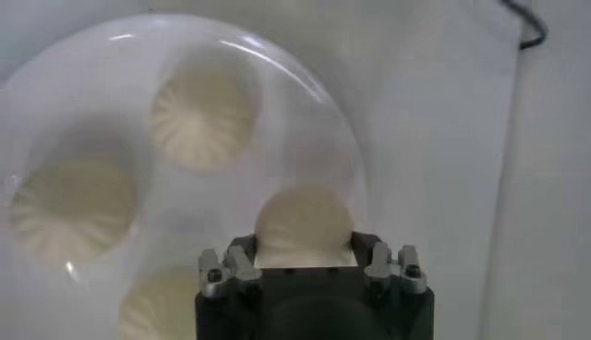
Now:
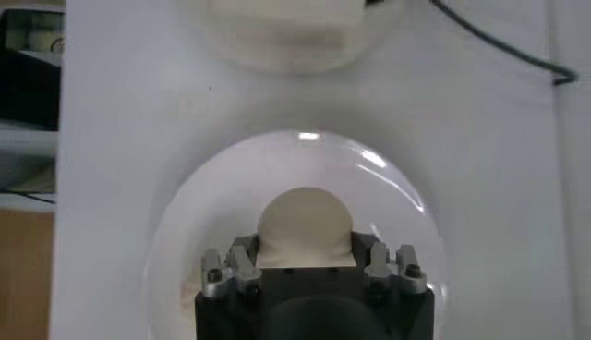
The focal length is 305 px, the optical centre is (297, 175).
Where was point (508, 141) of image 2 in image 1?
[461, 94]
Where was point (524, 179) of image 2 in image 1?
[469, 139]
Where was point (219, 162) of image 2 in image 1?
[98, 37]
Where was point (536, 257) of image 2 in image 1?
[462, 223]
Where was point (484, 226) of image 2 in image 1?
[417, 183]
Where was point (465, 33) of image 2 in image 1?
out of view
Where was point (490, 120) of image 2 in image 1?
[448, 66]
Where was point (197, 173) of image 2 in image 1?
[61, 44]
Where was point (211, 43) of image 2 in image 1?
out of view
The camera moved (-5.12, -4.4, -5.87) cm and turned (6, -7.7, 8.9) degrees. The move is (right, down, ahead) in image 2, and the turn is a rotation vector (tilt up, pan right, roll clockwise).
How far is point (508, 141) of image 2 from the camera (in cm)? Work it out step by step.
Same point in image 1: (461, 94)
Lens distortion: small
With the camera's turn undone = (461, 94) rotated by (-6, 7.7, -8.9) degrees = (499, 93)
Parallax in y = 93 − 141 = -48 px
Pixels from centre = 93 − 175 = -82 px
Depth = (focal length × move down − pixels from centre × move ahead) ÷ parallax = (305 × (-4.4) − (-82) × (-5.87)) ÷ (-48) = (-1342 − 481.34) ÷ (-48) = -1823.34 ÷ (-48) = 38.0 cm
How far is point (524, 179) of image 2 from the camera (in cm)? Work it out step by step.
Same point in image 1: (469, 139)
Lens distortion: small
With the camera's turn undone = (469, 139) rotated by (-6, 7.7, -8.9) degrees = (519, 138)
Parallax in y = 138 − 179 = -41 px
Pixels from centre = 138 − 175 = -37 px
Depth = (focal length × move down − pixels from centre × move ahead) ÷ parallax = (305 × (-4.4) − (-37) × (-5.87)) ÷ (-41) = (-1342 − 217.19) ÷ (-41) = -1559.19 ÷ (-41) = 38.0 cm
